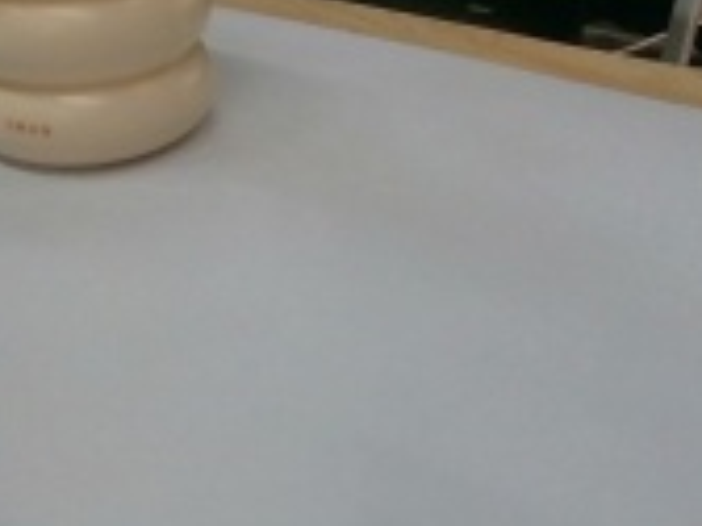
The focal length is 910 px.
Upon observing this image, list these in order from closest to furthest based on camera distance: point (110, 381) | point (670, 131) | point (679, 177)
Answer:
1. point (110, 381)
2. point (679, 177)
3. point (670, 131)

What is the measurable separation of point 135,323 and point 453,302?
9.4cm

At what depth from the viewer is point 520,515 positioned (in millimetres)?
209

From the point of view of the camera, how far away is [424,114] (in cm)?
38.5

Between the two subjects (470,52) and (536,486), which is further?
(470,52)

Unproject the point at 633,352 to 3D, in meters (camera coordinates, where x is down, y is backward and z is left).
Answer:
(0.025, -0.259, -0.077)

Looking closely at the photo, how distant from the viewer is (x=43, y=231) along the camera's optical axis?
299 mm

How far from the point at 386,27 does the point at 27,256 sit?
292mm

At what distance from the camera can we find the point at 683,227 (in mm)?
317

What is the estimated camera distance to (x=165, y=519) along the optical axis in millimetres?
202

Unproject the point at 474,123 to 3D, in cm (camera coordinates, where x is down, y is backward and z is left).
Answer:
(-5.7, -38.1, -5.0)

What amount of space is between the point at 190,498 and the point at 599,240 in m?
0.168

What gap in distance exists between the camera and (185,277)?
0.281m

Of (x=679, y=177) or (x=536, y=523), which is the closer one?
(x=536, y=523)

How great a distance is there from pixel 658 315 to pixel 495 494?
3.58 inches

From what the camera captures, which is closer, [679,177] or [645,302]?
[645,302]

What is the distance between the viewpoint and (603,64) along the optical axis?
48.8 centimetres

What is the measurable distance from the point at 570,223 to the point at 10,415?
0.192m

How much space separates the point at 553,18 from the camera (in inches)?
71.29

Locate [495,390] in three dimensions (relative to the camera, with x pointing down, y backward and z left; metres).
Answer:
(0.034, -0.244, -0.038)

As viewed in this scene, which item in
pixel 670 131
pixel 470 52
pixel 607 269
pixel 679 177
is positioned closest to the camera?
pixel 607 269

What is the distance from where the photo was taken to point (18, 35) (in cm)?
29.9

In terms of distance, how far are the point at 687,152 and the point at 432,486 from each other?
0.209 meters
